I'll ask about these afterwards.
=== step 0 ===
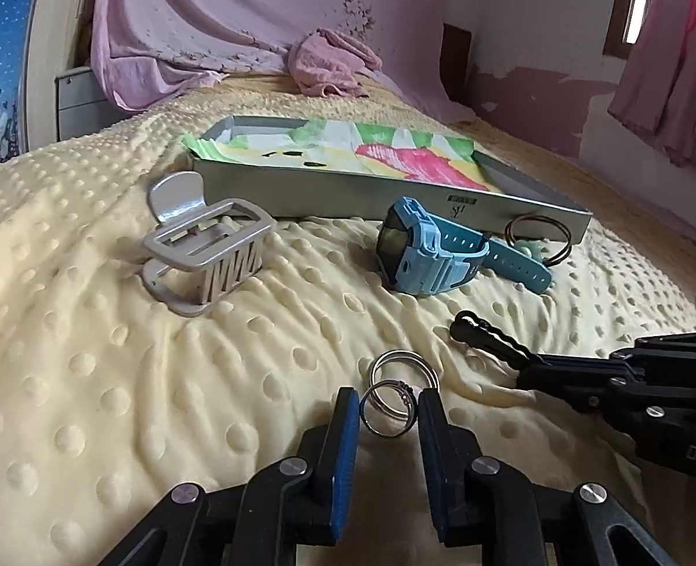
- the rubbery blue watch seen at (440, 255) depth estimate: 0.16 m
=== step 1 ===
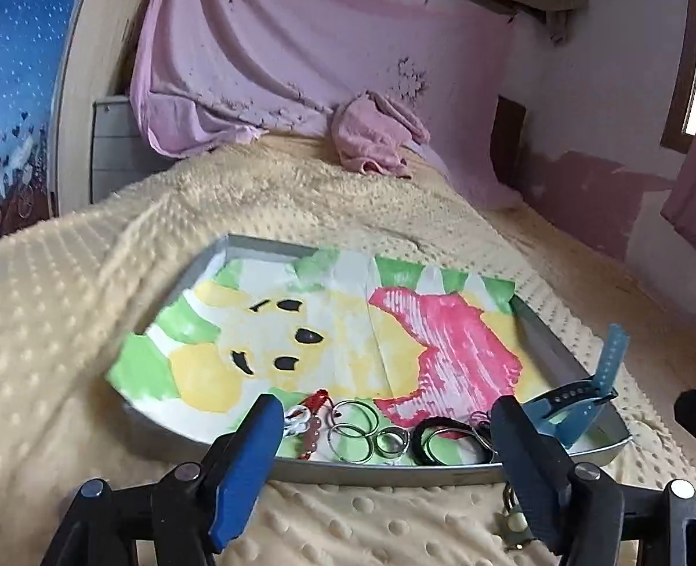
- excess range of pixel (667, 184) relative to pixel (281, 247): 0.43 m
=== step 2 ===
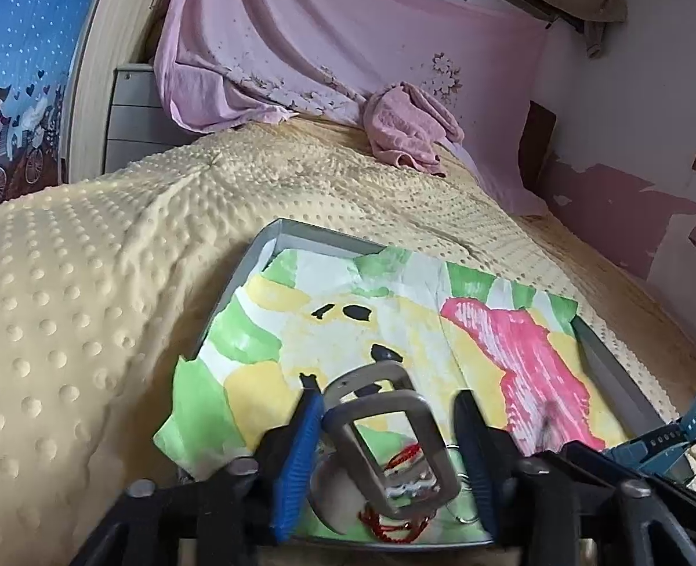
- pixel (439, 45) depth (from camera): 1.30 m
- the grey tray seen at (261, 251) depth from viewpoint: 0.27 m
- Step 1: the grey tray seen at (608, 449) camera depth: 0.18 m
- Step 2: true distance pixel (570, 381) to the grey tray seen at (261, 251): 0.30 m
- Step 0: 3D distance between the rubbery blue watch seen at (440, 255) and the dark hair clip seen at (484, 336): 0.04 m
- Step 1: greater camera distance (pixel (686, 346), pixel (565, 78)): pixel (565, 78)
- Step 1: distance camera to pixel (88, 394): 0.16 m
